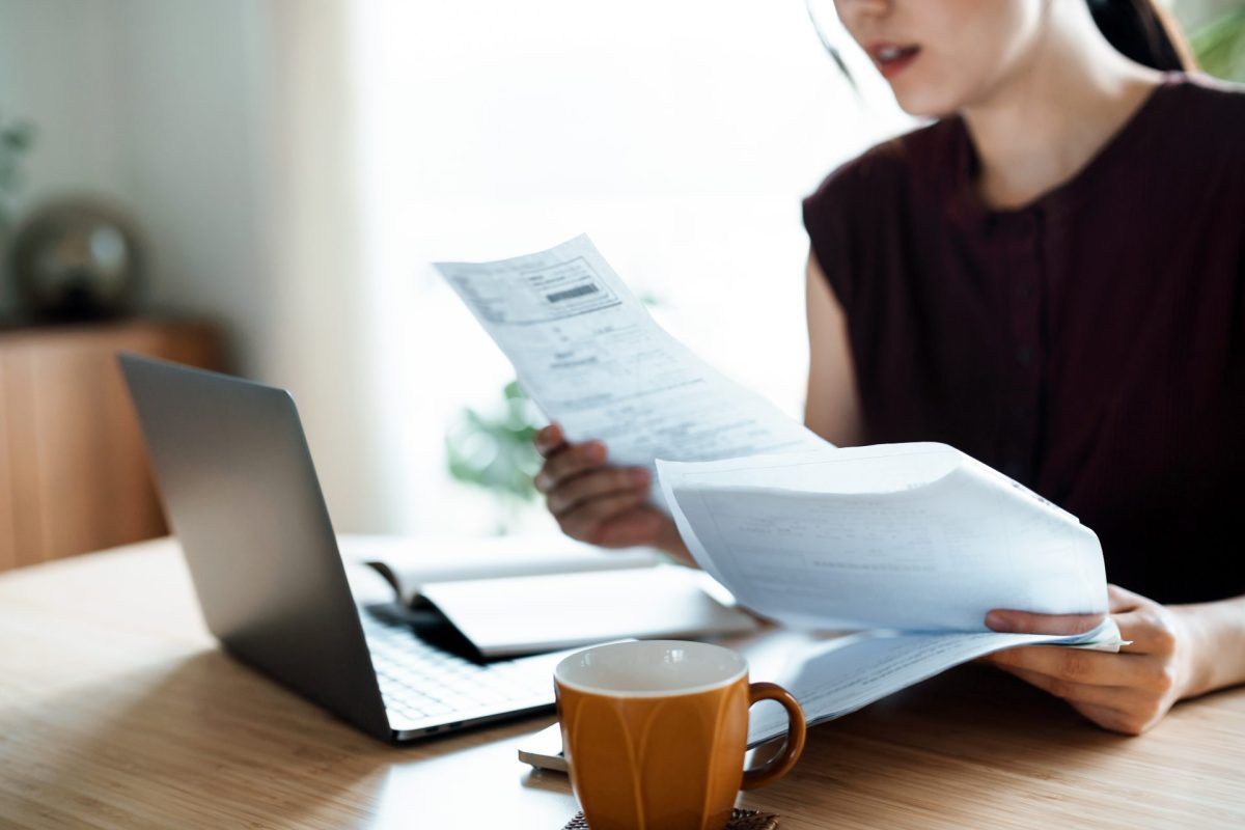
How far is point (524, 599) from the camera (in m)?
0.987
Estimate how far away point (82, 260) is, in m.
2.959
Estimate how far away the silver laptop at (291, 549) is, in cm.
80.1
